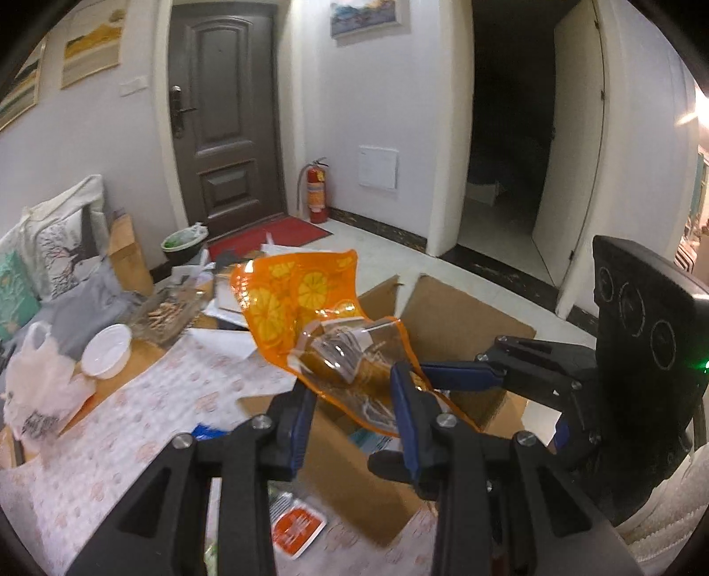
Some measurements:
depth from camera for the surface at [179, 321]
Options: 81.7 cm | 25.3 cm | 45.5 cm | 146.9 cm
45.5 cm
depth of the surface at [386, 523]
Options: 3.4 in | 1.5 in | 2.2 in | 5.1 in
5.1 in
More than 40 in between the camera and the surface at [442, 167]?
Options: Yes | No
Yes
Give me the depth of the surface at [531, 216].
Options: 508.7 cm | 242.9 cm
242.9 cm
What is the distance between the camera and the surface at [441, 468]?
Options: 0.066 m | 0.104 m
0.066 m
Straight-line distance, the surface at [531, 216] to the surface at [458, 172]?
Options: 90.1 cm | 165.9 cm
165.9 cm
